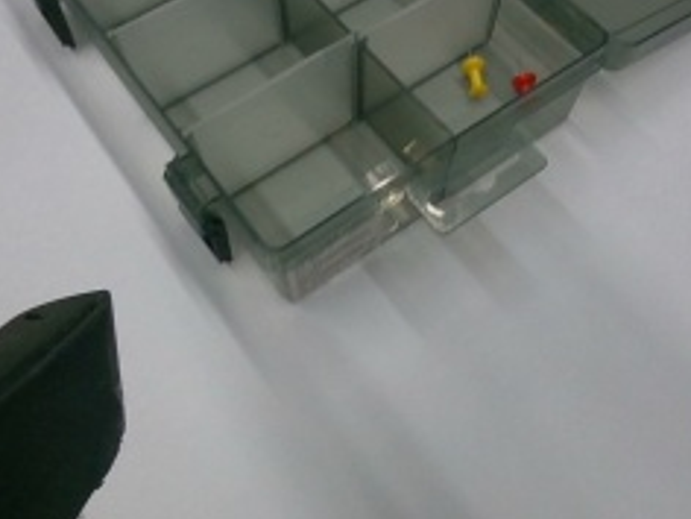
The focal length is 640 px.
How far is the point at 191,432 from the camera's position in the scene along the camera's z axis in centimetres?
19.1

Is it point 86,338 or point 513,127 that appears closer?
point 86,338

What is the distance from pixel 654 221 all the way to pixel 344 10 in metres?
0.145

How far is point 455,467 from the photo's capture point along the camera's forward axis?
18.4 cm

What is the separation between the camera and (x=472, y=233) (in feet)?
0.711

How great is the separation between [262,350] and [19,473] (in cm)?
13.6

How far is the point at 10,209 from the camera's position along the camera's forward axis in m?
0.227

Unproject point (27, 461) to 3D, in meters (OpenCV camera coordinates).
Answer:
(-0.033, 0.021, 0.067)

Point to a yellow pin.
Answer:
(475,68)

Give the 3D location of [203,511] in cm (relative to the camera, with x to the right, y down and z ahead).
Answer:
(-4.1, 7.2, 18.1)

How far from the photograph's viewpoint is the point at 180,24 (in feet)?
0.712

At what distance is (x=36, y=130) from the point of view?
9.50 inches

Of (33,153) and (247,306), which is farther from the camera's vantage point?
(33,153)

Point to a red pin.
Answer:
[525,83]

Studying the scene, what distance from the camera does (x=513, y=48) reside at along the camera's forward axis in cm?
24.8

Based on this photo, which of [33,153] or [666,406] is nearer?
[666,406]

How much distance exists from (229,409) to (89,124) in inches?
4.84

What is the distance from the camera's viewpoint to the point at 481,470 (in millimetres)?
183

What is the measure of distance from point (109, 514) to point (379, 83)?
0.153 metres
